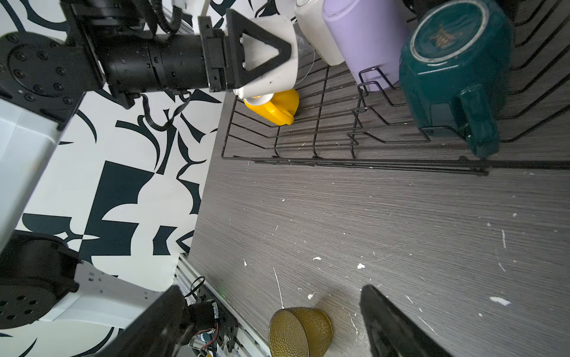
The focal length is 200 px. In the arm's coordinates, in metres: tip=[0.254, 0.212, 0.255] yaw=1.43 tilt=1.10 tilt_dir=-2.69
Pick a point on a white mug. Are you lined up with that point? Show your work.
White mug: pixel (287, 76)
Going straight down, the gripper lands at: (416, 276)
Error right in the picture ≈ -0.055 m
Error up in the picture ≈ 0.222 m
Picture right, in the arm's axes = (cos(yaw), sin(yaw)) = (cos(1.43), sin(1.43)) = (0.140, 0.990)
Picture up, in the arm's axes = (-sin(yaw), cos(yaw)) = (-0.990, 0.140)
Move = error right * picture right + error up * picture up = -0.055 * (0.140, 0.990) + 0.222 * (-0.990, 0.140) = (-0.227, -0.023) m
Goal = tip + move = (0.254, 0.212) + (-0.227, -0.023) = (0.027, 0.189) m
Distance to move = sqrt((-0.227)^2 + (-0.023)^2) = 0.228 m
Lined up (within 0.02 m)? 0.228 >= 0.02, so no
